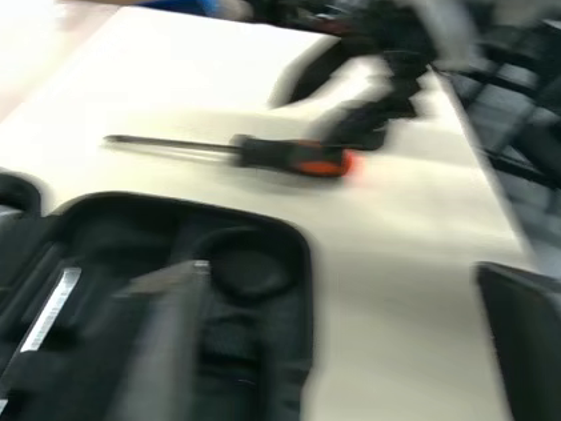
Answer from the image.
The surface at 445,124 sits 49 centimetres from the camera.
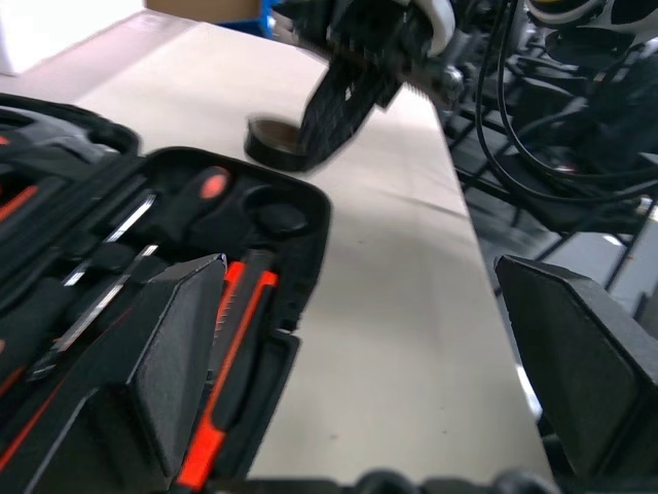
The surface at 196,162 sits 29 centimetres from the camera.
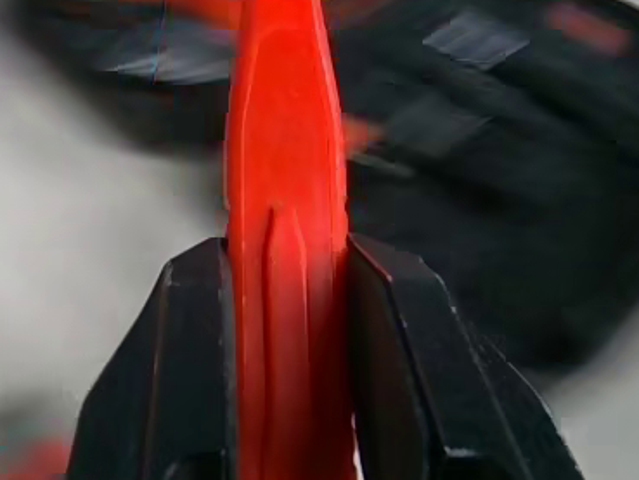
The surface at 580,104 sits 29 centimetres from the camera.
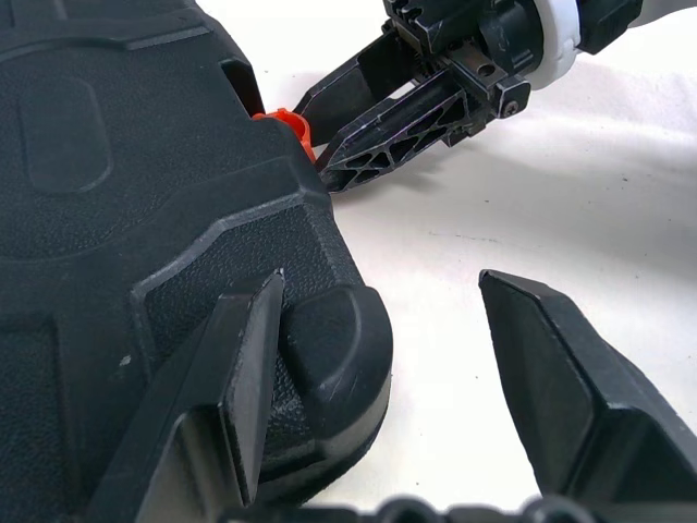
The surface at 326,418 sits 9 centimetres from the camera.
